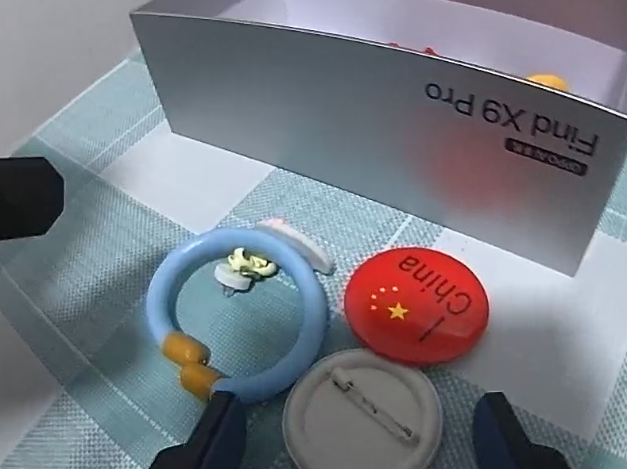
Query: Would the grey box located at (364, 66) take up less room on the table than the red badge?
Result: no
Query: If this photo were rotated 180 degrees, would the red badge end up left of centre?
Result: yes
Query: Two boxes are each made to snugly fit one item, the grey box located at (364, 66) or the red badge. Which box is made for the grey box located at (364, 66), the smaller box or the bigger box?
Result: the bigger box
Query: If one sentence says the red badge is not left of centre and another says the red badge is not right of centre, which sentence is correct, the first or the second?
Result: the first
